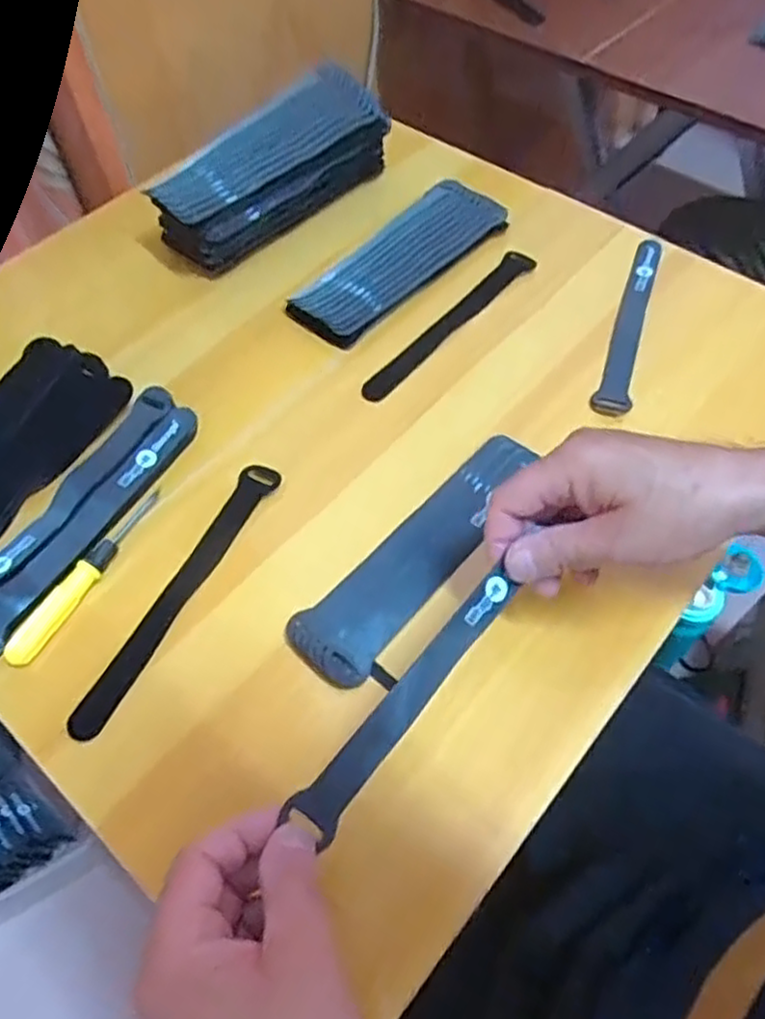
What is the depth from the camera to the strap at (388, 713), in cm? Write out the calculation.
Edge pixels: (498, 567), (308, 822)
Real span across the line of sight: about 15.5 cm
Apparent span = sqrt((498 - 308)^2 + (822 - 567)^2) = 318 px
Focal length: about 710 px
Distance from the camera = focal length * real span / apparent span = 710 * 15.5 / 318 = 34.6 cm
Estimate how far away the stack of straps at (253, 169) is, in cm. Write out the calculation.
Edge pixels: (164, 243), (378, 101)
Real span across the line of sight: about 21.5 cm
Apparent span = sqrt((378 - 164)^2 + (243 - 101)^2) = 257 px
Distance from the camera = focal length * real span / apparent span = 710 * 21.5 / 257 = 59.4 cm
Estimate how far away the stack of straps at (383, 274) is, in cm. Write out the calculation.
Edge pixels: (308, 329), (485, 195)
Real span across the line of sight: about 18.1 cm
Apparent span = sqrt((485 - 308)^2 + (329 - 195)^2) = 222 px
Distance from the camera = focal length * real span / apparent span = 710 * 18.1 / 222 = 57.9 cm
